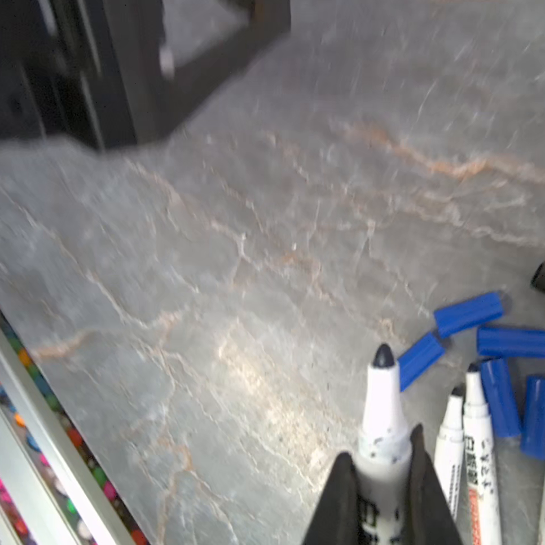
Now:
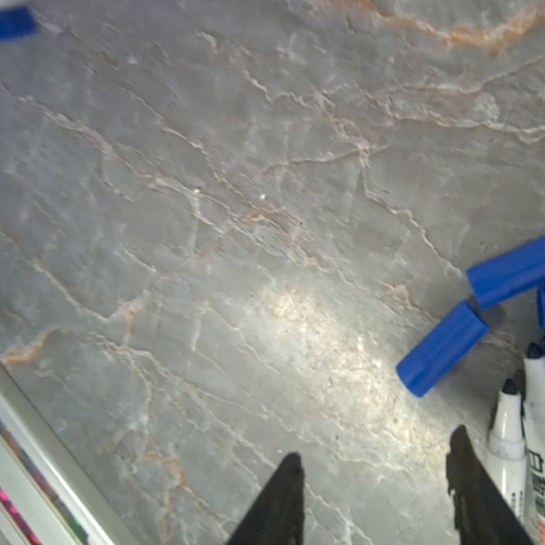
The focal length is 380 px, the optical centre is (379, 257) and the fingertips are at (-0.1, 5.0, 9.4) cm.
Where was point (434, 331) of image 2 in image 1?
[406, 352]
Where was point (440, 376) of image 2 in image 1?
[408, 384]
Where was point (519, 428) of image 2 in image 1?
[460, 420]
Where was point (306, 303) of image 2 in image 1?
[316, 326]
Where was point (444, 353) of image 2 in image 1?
[412, 368]
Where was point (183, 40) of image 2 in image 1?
[251, 134]
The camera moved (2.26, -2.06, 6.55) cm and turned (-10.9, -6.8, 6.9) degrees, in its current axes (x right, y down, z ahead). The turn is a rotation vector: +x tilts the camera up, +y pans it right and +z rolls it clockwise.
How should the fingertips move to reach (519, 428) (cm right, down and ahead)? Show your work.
Same point in image 1: (460, 420)
Lens distortion: small
Corrected for the turn = (460, 420) rotated by (10.9, 6.8, -6.9) degrees = (517, 331)
Shift in y = 331 − 428 = -97 px
Pixels from centre = 331 − 257 = 74 px
Depth = (focal length × move down − pixels from centre × move ahead) / shift = (380 × (-2.06) − 74 × 6.55) / (-97) = (-782.8 − 484.7) / (-97) = -1267.5 / (-97) = 13.1 cm
Right of the camera ≈ 4.8 cm
Down from the camera ≈ 5.5 cm
Offset = (right, down, depth) − fingertips = (4.8, 5.5, 13.1) − (-0.1, 5.0, 9.4) = (4.9, 0.5, 3.7) cm
Would the fingertips close on that exact spot? no
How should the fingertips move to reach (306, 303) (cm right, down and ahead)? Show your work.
Same point in image 1: (316, 326)
Lens distortion: small
Corrected for the turn = (316, 326) rotated by (10.9, 6.8, -6.9) degrees = (367, 257)
Shift in x = 367 − 306 = 61 px
Pixels from centre = 367 − 379 = -12 px
Depth = (focal length × move right − pixels from centre × move ahead) / shift = (380 × 2.26 − (-12) × 6.55) / 61 = (858.8 − (-78.6)) / 61 = 937.4 / 61 = 15.4 cm
Right of the camera ≈ -3.0 cm
Down from the camera ≈ 1.7 cm
Offset = (right, down, depth) − fingertips = (-3.0, 1.7, 15.4) − (-0.1, 5.0, 9.4) = (-2.9, -3.3, 6.0) cm
Would the fingertips close on that exact spot? no
